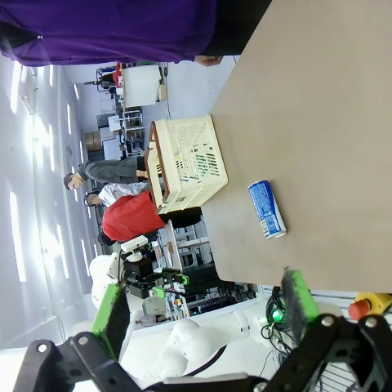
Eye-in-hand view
Query: How far away does point (x=40, y=371) sit from the point where this was shot (cm)? Answer in JSON.
Result: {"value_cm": 7.8}
Query: How far away does point (x=301, y=376) sit from the point where this was shot (cm)? Answer in JSON.
Result: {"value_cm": 7.2}
Query: How far away does point (x=95, y=362) sit from the point where this was shot (cm)? Answer in JSON.
Result: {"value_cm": 8.5}
Query: How far away does point (x=344, y=352) sit from the point where this was shot (cm)? Answer in JSON.
Result: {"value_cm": 9.1}
